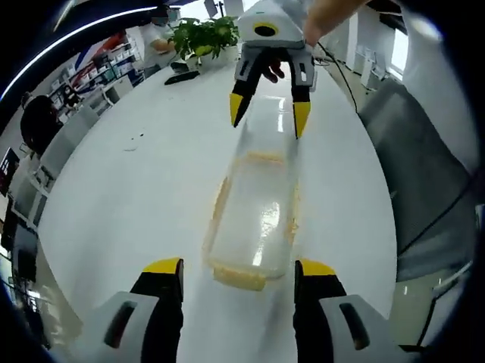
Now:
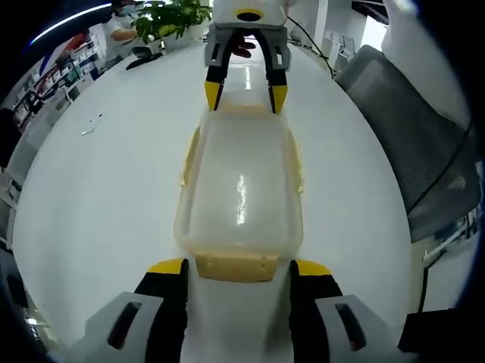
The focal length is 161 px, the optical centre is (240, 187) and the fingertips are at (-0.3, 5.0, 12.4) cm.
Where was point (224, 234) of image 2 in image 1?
[235, 255]
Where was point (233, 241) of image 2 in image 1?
[240, 261]
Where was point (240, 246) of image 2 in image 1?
[244, 265]
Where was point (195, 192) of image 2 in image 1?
[220, 224]
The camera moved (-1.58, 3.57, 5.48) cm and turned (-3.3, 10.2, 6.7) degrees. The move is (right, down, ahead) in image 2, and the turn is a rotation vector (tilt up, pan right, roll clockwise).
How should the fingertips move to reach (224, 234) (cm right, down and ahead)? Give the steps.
Same point in image 1: (235, 255)
Lens distortion: too large to triangulate
Estimated depth ≈ 13.4 cm
Right of the camera ≈ -1.3 cm
Down from the camera ≈ 4.1 cm
Offset = (right, down, depth) - fingertips = (-1.3, 4.1, 13.4) - (-0.3, 5.0, 12.4) = (-1.0, -0.9, 1.0) cm
Would the fingertips close on that exact spot? maybe
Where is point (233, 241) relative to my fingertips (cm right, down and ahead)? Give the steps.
Same point in image 1: (240, 261)
Lens distortion: too large to triangulate
Estimated depth ≈ 13.1 cm
Right of the camera ≈ -0.5 cm
Down from the camera ≈ 4.6 cm
Offset = (right, down, depth) - fingertips = (-0.5, 4.6, 13.1) - (-0.3, 5.0, 12.4) = (-0.2, -0.4, 0.7) cm
Would the fingertips close on that exact spot? maybe
